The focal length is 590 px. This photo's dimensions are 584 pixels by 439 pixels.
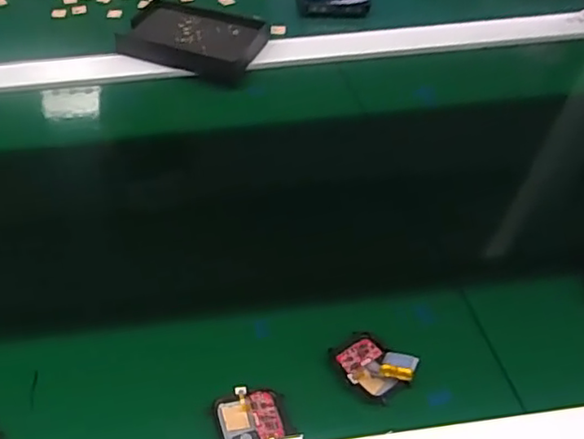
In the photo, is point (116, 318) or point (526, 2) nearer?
point (526, 2)

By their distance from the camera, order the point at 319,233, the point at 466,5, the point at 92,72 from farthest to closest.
1. the point at 319,233
2. the point at 466,5
3. the point at 92,72

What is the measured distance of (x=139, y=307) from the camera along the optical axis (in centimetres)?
117.8

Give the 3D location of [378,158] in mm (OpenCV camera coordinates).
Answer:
(136, -99, 1080)

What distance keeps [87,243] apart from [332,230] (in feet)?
1.58

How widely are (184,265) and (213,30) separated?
631 mm

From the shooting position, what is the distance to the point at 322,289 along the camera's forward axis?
1148 millimetres

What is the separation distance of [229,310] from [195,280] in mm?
93

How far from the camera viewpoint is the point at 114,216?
1.15 metres

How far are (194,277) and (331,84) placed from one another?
0.64 m

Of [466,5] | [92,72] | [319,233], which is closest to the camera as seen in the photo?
[92,72]

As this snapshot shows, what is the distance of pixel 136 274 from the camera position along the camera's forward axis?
117.0 cm

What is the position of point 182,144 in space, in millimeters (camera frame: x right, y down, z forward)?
(-220, -141, 1143)

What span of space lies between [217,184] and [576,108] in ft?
1.97

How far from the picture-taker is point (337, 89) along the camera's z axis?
660mm

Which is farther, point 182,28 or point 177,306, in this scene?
point 177,306

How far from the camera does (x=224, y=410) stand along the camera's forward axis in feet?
1.15

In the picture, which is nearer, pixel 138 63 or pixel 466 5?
pixel 138 63

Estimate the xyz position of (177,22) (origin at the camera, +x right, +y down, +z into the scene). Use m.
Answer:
(-0.129, -0.207, 0.642)

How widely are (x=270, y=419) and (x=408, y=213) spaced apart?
0.76 metres

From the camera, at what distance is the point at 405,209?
3.515ft

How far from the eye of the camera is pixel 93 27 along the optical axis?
0.67 metres

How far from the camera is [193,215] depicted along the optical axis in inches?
46.21
